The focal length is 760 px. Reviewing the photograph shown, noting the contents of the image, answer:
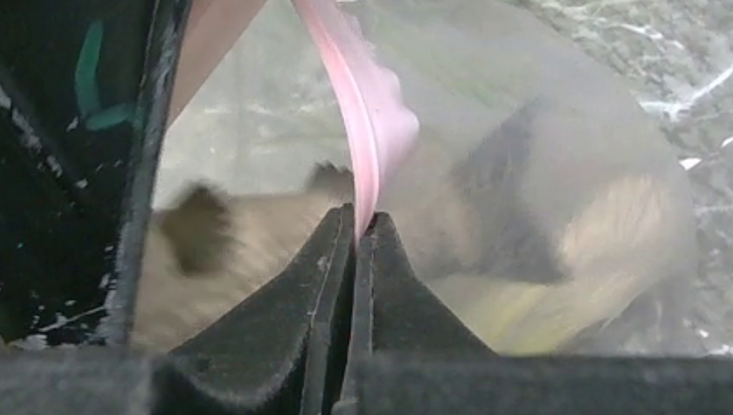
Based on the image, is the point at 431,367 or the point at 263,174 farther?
the point at 263,174

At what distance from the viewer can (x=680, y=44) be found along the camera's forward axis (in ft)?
1.533

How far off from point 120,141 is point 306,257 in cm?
3.5

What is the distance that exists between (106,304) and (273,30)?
35.0 centimetres

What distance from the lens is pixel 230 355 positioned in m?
0.081

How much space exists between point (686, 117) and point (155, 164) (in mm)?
405

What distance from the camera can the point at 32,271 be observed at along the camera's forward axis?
4.69 inches

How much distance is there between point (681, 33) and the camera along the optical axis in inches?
18.47

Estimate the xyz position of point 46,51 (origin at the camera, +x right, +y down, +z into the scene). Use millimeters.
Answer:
(-48, -23, 112)

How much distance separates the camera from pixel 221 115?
0.435 meters

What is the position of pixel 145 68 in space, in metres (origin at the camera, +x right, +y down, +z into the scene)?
(-0.035, -0.022, 0.119)

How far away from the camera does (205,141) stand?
43.0 centimetres

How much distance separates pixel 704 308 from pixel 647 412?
0.424 meters

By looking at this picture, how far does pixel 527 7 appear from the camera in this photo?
46.8 cm

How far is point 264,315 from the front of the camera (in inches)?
3.72

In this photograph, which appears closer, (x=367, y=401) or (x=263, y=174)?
(x=367, y=401)

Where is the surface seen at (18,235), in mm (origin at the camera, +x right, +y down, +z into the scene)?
(-53, 4, 116)

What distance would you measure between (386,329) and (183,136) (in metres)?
0.361

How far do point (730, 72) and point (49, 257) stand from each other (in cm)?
45.2

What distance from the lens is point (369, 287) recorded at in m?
0.105
